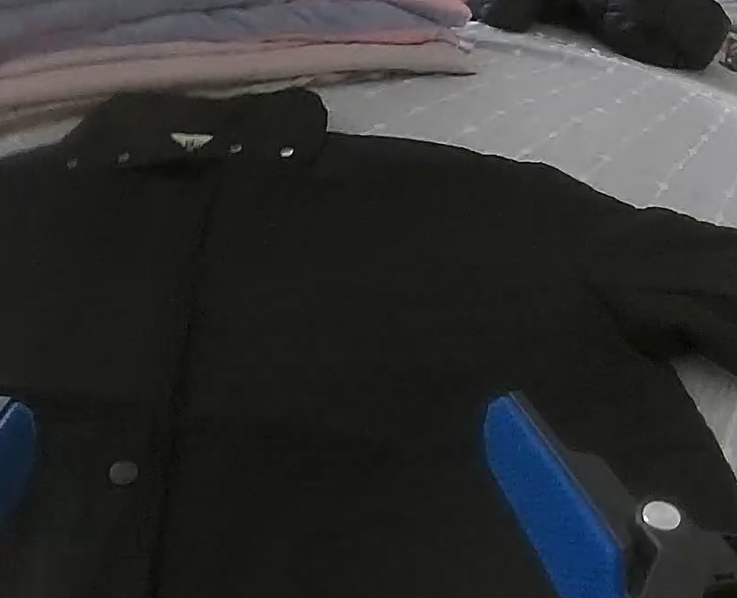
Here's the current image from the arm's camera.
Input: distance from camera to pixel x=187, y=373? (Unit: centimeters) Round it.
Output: Close to 30 cm.
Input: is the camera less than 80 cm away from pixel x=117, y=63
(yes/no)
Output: Yes.
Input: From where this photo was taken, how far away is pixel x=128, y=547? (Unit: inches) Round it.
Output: That's 9 in.
